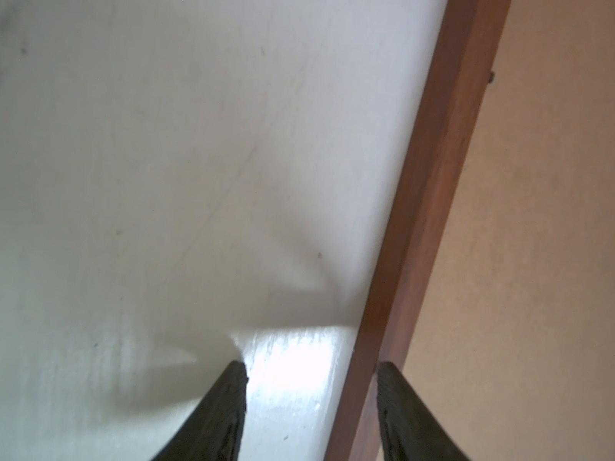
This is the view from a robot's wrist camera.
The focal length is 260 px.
(1) Distance from camera to the point at (x=579, y=255): does it exceed 4 in? Answer yes or no.
Solution: Yes
(2) Depth to the point at (x=178, y=416), please.
Solution: 3.6 in
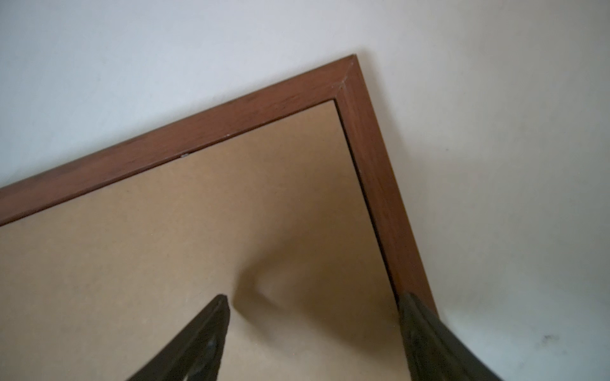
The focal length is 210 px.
(3) Distance from camera to the point at (x=190, y=172): does it exceed 7.1 in? Answer yes or no.
Solution: No
(4) Depth to the point at (x=258, y=287), please.
Solution: 4.1 in
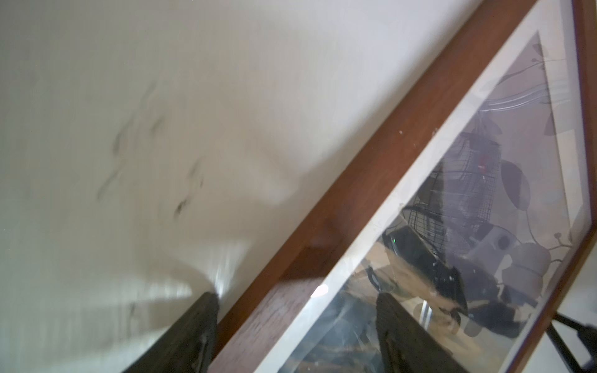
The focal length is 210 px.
(5) Distance from camera to the point at (x=202, y=318): does it exceed 1.5 in? Answer yes or no.
Solution: Yes
(6) Depth to the point at (x=94, y=52), please.
Solution: 2.6 in
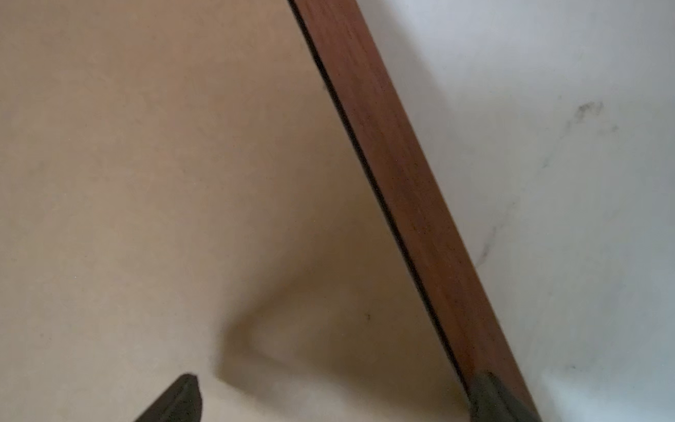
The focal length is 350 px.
(7) Distance from camera to the point at (x=326, y=125): does it exceed 8 in? Answer yes or no.
Solution: No
(8) Depth to the point at (x=553, y=292), please.
Solution: 4.3 in
